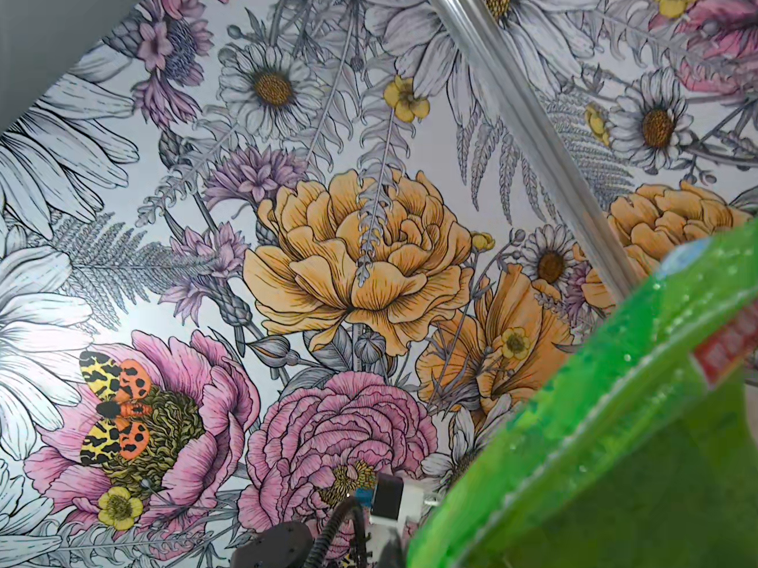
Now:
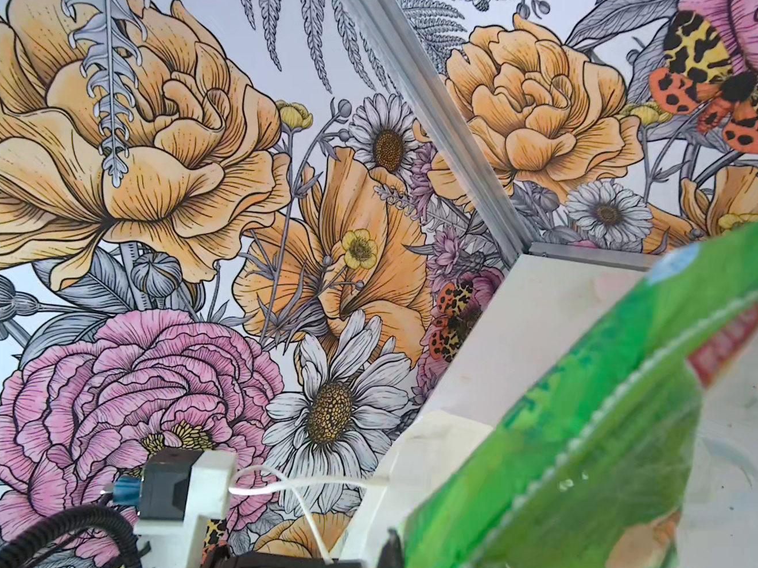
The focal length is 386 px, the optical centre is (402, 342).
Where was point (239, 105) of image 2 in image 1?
[445, 234]
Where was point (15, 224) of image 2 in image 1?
[300, 307]
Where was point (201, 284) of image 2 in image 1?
[396, 357]
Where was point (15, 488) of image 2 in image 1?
[254, 484]
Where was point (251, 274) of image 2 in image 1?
[430, 354]
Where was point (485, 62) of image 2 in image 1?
[648, 208]
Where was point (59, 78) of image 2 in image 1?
[345, 220]
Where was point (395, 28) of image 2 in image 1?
[568, 179]
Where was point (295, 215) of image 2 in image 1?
[470, 313]
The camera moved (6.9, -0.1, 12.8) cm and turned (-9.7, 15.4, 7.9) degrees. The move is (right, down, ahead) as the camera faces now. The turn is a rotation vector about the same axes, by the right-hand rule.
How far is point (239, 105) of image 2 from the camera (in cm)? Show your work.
Match in image 1: (445, 234)
Lens distortion: small, but non-square pixels can throw off triangulation
Depth ≈ 46.0 cm
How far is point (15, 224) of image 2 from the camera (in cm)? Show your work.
Match in image 1: (300, 307)
Lens distortion: small
With the camera's turn undone = (300, 307) rotated by (9.7, -15.4, -7.9) degrees = (163, 255)
Parallax in x = 163 - 15 = 148 px
Pixels from centre = 163 - 402 = -239 px
Depth = (focal length * move right - pixels from centre * move ahead) / parallax = (386 * 6.9 - (-239) * 12.8) / 148 = (2663.4 - (-3059.2)) / 148 = 5722.6 / 148 = 38.7 cm
